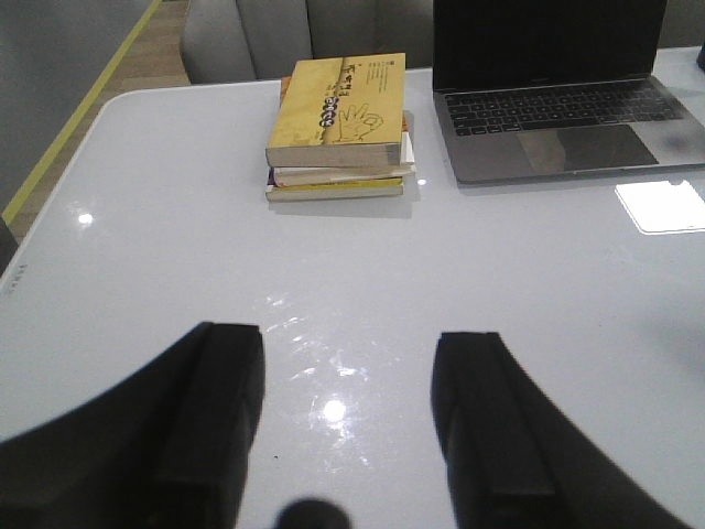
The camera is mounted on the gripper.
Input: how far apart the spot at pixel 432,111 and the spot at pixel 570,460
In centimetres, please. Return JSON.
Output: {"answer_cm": 69.1}
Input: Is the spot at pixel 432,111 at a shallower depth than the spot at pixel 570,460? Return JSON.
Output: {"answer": false}
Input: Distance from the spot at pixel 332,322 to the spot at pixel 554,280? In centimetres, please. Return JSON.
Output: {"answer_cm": 20.6}
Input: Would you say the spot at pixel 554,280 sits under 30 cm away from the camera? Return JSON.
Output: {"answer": false}
